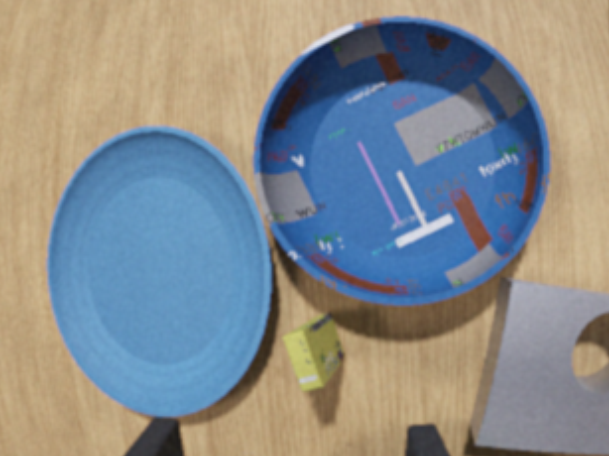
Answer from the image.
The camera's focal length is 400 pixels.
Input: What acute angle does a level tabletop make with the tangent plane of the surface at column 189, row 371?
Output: 26°.
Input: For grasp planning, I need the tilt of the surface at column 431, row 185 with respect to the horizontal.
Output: 0°.
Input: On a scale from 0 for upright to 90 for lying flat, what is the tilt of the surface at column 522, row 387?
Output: 90°.
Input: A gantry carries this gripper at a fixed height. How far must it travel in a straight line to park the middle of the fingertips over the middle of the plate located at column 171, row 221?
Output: 13 centimeters.
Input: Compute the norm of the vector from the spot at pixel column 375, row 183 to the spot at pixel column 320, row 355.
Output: 9 centimeters.
